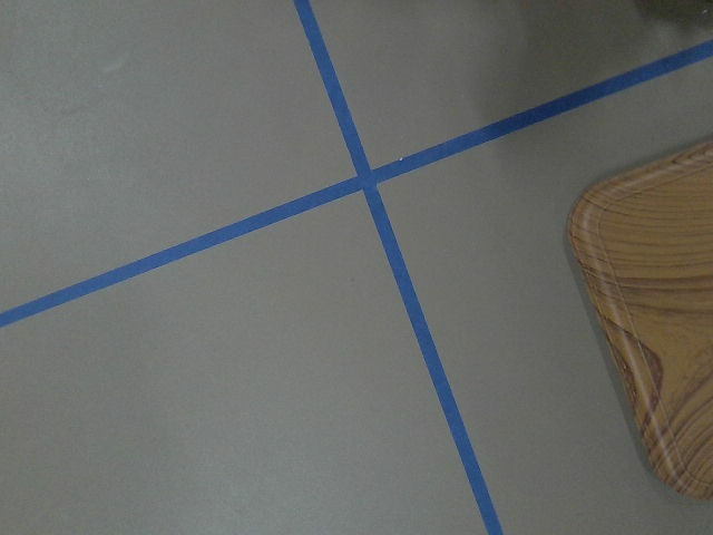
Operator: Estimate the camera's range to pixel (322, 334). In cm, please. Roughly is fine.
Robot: around 36 cm
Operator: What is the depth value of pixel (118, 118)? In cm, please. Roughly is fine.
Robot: around 36 cm
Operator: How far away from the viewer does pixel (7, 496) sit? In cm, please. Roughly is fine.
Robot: around 38 cm
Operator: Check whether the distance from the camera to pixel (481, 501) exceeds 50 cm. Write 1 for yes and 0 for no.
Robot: 0
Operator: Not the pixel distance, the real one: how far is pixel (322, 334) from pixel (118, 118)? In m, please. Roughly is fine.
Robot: around 0.21 m
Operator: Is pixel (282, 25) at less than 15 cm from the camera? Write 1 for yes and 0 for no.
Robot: 0
